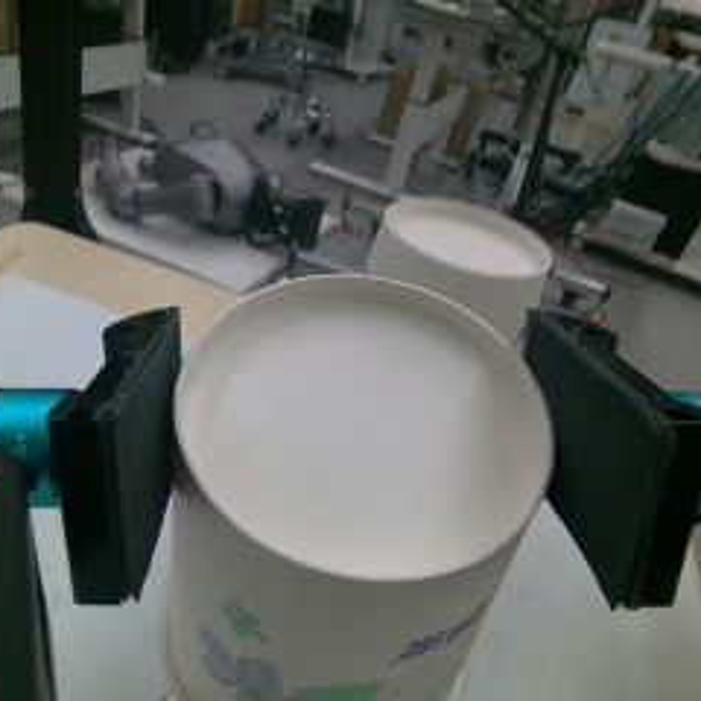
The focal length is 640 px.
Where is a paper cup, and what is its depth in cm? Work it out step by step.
Location: (457, 249)
Edge pixels: (382, 217), (540, 294)
Apparent span = √((540 - 382)² + (294 - 217)²) = 176 px
Actual span ≈ 5.2 cm
Depth = focal length × actual span / apparent span = 640 × 5.2 / 176 = 18.9 cm
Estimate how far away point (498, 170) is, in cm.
298.9
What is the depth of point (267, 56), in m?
3.87
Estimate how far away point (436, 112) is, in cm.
257.1
